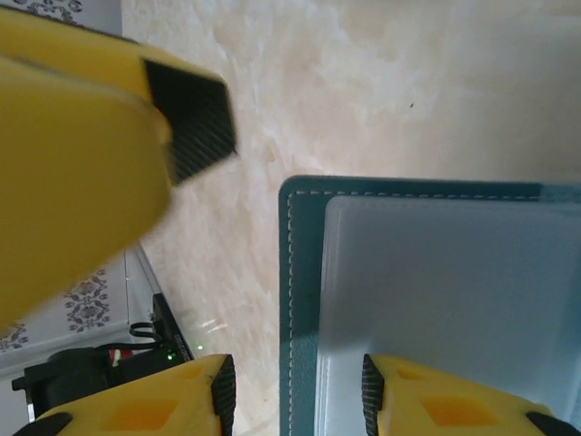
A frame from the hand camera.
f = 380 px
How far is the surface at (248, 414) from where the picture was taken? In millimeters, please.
292 mm
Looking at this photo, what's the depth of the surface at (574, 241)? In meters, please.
0.078 m
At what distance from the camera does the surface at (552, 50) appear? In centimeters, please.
9.1 cm
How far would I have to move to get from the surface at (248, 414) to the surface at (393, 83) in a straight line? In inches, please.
10.4 in
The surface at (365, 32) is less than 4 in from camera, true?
No
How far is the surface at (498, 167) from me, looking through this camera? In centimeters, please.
10.6 cm
